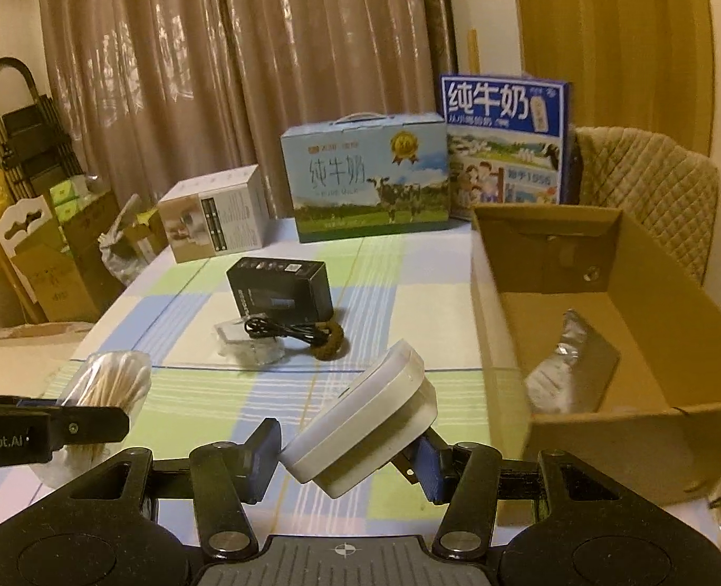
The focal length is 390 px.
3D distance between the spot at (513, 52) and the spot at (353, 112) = 37 inches
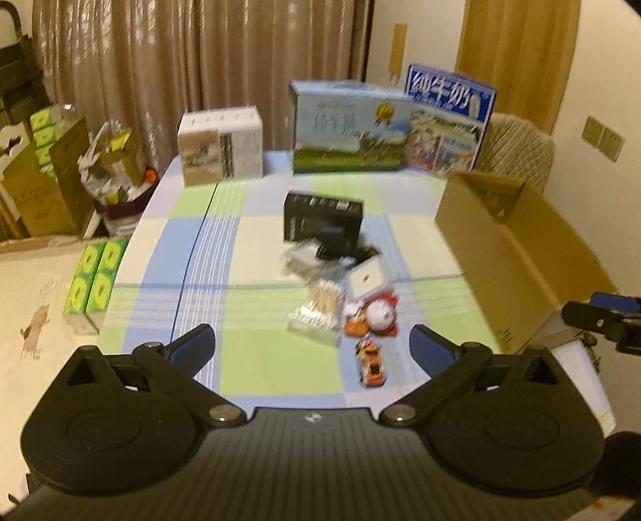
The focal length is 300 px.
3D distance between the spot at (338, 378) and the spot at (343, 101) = 21 inches
